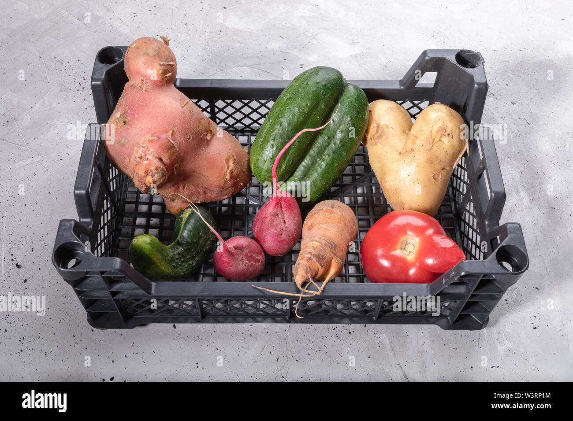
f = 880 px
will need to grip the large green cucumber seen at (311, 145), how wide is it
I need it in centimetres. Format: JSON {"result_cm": 8.3}
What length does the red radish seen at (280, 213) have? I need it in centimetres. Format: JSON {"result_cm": 13.6}
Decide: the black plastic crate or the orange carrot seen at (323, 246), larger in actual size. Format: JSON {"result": "black plastic crate"}
